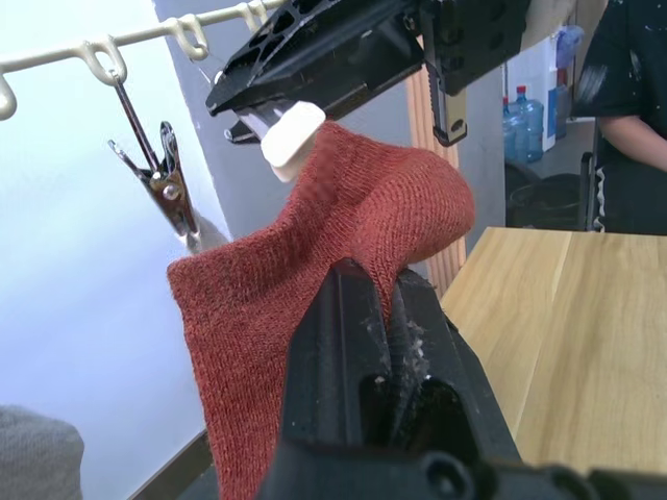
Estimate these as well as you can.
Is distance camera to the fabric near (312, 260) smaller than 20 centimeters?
yes
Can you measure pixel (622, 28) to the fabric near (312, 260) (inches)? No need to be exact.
40 inches
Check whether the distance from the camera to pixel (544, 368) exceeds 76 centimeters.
no
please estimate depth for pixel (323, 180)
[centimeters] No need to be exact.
It's roughly 11 centimeters from the lens.
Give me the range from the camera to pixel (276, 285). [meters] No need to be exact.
Estimated at 0.10 meters.
